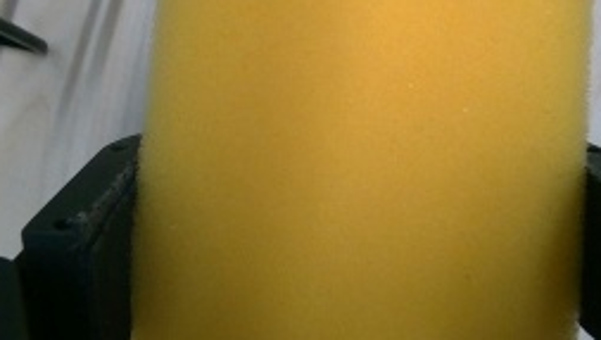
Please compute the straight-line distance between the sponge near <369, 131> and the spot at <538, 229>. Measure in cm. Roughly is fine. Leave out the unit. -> 3
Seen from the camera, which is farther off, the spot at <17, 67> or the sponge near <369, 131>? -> spot at <17, 67>
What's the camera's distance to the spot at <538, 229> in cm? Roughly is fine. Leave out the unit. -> 8
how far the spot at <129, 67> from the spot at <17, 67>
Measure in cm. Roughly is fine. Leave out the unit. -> 4
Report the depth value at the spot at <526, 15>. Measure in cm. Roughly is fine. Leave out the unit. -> 7
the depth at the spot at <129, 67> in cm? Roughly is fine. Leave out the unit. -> 16
